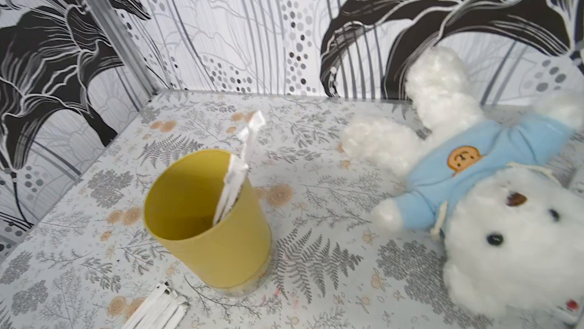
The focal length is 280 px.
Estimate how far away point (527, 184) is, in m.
0.248
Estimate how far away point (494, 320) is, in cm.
29.5
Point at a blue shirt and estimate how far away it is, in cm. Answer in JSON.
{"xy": [480, 150], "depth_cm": 30.2}
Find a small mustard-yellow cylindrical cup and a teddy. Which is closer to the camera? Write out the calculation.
Small mustard-yellow cylindrical cup: pixel (224, 252), depth ≈ 28.5 cm
Teddy: pixel (534, 243), depth ≈ 24.2 cm
Comparison: 24.2 < 28.5
Closer: teddy
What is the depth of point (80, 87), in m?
0.680
